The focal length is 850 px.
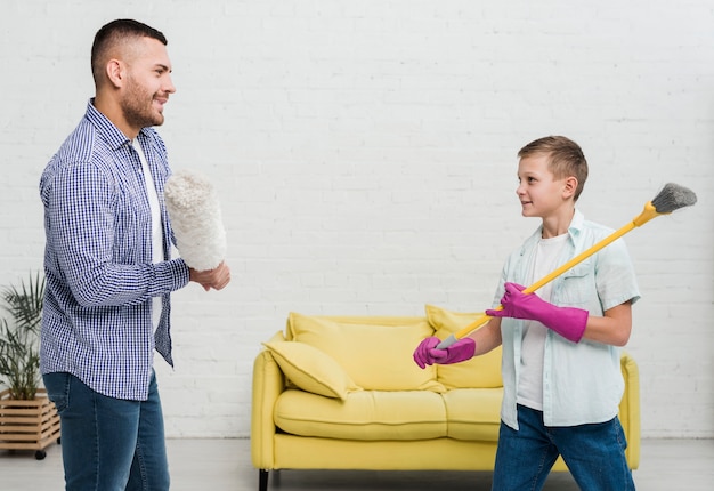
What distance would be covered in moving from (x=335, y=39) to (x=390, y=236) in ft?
3.70

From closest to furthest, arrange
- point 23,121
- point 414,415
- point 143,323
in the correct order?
point 143,323 < point 414,415 < point 23,121

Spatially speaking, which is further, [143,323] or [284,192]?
[284,192]

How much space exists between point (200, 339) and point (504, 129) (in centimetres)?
205

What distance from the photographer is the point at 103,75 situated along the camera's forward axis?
1.95 metres

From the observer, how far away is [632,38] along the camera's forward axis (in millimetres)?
4746

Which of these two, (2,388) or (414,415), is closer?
(414,415)

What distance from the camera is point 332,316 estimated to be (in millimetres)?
4367

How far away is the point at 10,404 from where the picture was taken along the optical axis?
4223mm

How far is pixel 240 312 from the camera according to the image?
4.73 m

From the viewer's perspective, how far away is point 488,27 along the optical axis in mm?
4711

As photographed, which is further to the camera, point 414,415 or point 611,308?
point 414,415

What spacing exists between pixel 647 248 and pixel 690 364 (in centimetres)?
70

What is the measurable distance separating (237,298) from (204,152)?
0.83 meters

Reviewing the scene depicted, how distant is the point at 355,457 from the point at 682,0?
10.3 ft

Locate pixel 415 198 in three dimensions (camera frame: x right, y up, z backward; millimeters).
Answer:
(326, 263, -4738)

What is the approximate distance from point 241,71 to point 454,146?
1.25 metres

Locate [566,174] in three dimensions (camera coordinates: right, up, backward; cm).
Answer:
(54, 18, -221)

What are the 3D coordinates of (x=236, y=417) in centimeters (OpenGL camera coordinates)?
(-67, -96, -475)

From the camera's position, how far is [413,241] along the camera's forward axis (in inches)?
187

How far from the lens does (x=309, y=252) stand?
475cm

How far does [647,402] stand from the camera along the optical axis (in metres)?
4.81

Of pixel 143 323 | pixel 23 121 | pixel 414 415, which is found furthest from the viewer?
pixel 23 121
